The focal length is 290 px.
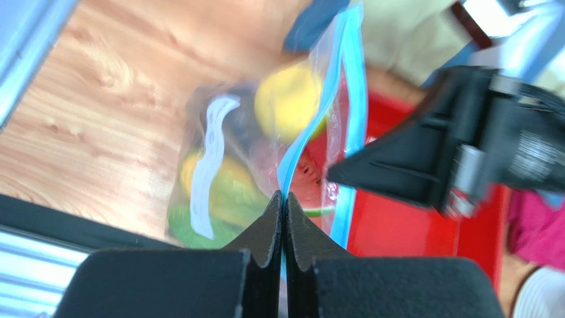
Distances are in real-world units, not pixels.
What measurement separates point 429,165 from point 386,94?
347mm

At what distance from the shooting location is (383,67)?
0.473 meters

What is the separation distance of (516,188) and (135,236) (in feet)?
1.307

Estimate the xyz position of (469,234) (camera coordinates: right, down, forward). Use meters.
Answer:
(0.340, 0.135, 0.527)

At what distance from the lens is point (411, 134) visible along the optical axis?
0.657 feet

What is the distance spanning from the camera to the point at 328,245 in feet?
0.275

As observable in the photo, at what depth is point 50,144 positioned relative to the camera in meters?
0.335

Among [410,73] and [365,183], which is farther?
[410,73]

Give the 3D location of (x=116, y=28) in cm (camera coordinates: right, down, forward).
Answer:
(-22.2, -17.4, 37.0)

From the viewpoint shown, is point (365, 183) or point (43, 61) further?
point (43, 61)

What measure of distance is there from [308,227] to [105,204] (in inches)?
13.51

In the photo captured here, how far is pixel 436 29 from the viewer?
41.5cm

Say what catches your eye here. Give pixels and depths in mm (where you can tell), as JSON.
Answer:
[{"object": "zip-top bag", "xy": [218, 159]}, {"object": "red tray", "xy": [404, 232], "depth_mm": 506}]

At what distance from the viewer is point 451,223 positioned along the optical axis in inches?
21.54

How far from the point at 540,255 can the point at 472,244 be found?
22.4 cm

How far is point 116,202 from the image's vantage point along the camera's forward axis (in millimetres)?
355

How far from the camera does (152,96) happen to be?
37.9 cm

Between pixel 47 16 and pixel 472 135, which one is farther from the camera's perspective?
pixel 47 16
